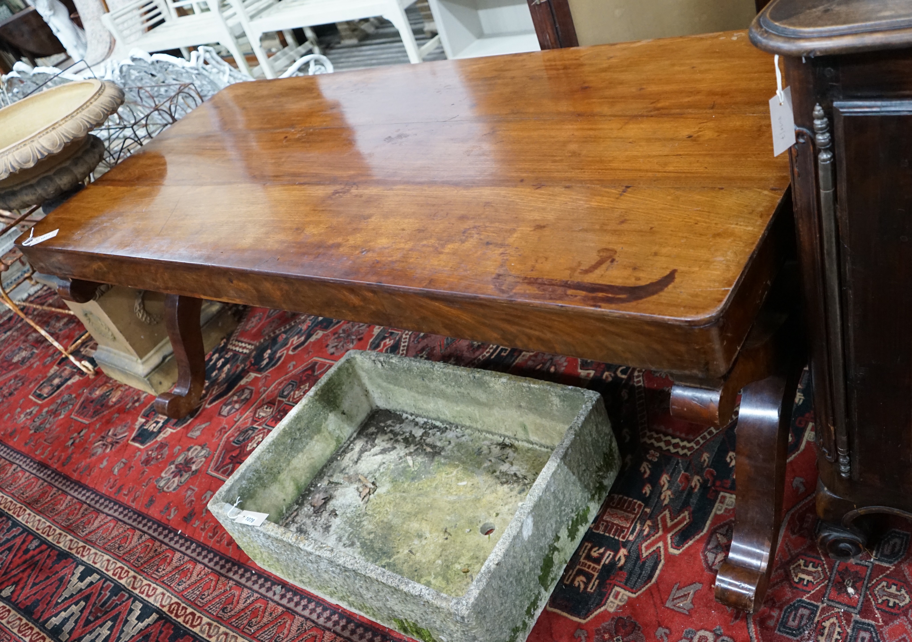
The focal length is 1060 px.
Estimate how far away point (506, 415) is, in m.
2.722
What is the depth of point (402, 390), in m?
2.917
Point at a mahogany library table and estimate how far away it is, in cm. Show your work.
Location: (486, 223)
Endpoints: (59, 206), (787, 261)
Apparent span = sqrt((787 - 59)**2 + (261 - 206)**2) = 730 px
Physical span ~ 154.9 cm
Depth = focal length * physical span / apparent span = 1060 * 154.9 / 730 = 224.9 cm
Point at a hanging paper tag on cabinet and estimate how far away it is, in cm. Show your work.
Location: (782, 115)
Endpoints: (778, 56), (783, 151)
Apparent span = sqrt((783 - 778)**2 + (151 - 56)**2) = 95 px
Physical span ~ 15.5 cm
Depth = focal length * physical span / apparent span = 1060 * 15.5 / 95 = 172.9 cm
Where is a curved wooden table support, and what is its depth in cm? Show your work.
Location: (758, 489)
Endpoints: (742, 608), (776, 374)
Apparent span = sqrt((776 - 742)**2 + (608 - 374)**2) = 236 px
Physical span ~ 48.8 cm
Depth = focal length * physical span / apparent span = 1060 * 48.8 / 236 = 219.2 cm
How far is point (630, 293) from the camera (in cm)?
182.7
